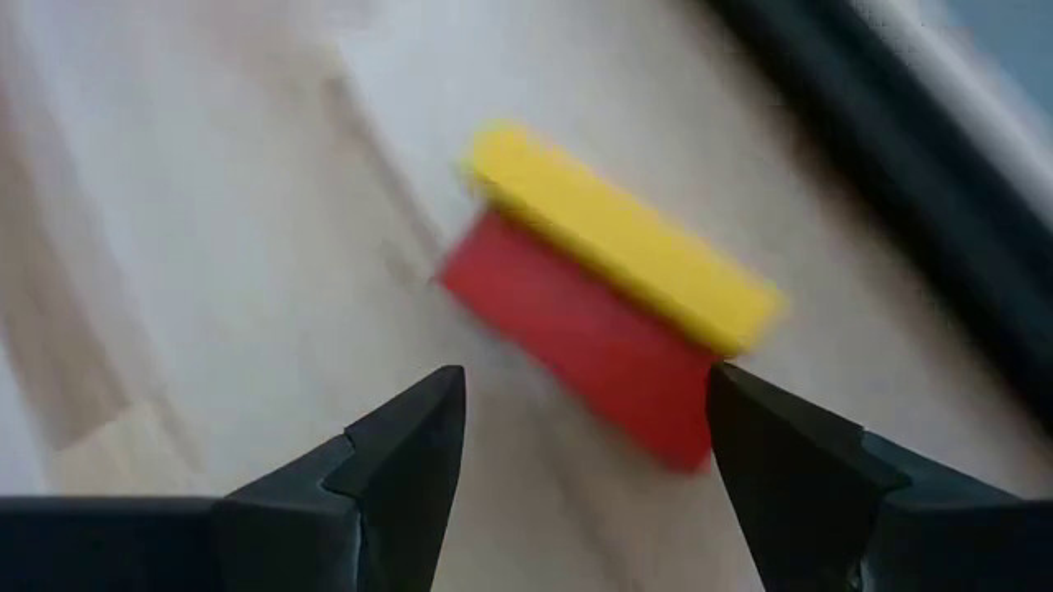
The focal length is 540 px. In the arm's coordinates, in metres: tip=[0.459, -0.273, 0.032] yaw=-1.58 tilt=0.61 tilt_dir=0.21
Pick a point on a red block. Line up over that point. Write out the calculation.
Red block: at (575, 336)
Spot straight below the gripper: (587, 393)
Offset right in the image ≈ -0.002 m
Offset up in the image ≈ 0.013 m
Image right, in the arm's axes = (cos(yaw), sin(yaw)) = (cos(-1.58), sin(-1.58)) = (-0.009, -1.000)
Image up, in the arm's axes = (-sin(yaw), cos(yaw)) = (1.000, -0.009)
Move = offset right × image right + offset up × image up = -0.002 × (-0.009, -1.000) + 0.013 × (1.000, -0.009) = (0.013, 0.002) m
Target = tip + move = (0.459, -0.273) + (0.013, 0.002) = (0.472, -0.271) m
Distance to move = √(0.013² + 0.002²) = 0.013 m
Lined up already (within 0.02 m)? 0.013 < 0.02, so yes
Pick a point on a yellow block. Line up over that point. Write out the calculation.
Yellow block: at (626, 239)
Spot straight below the gripper: (587, 393)
Offset right in the image ≈ 0.010 m
Offset up in the image ≈ 0.032 m
Image right, in the arm's axes = (cos(yaw), sin(yaw)) = (cos(-1.58), sin(-1.58)) = (-0.009, -1.000)
Image up, in the arm's axes = (-sin(yaw), cos(yaw)) = (1.000, -0.009)
Move = offset right × image right + offset up × image up = 0.010 × (-0.009, -1.000) + 0.032 × (1.000, -0.009) = (0.032, -0.010) m
Target = tip + move = (0.459, -0.273) + (0.032, -0.010) = (0.491, -0.283) m
Distance to move = √(0.032² + (-0.010)²) = 0.034 m
Lined up already (within 0.02 m)? 0.034 ≥ 0.02, so no
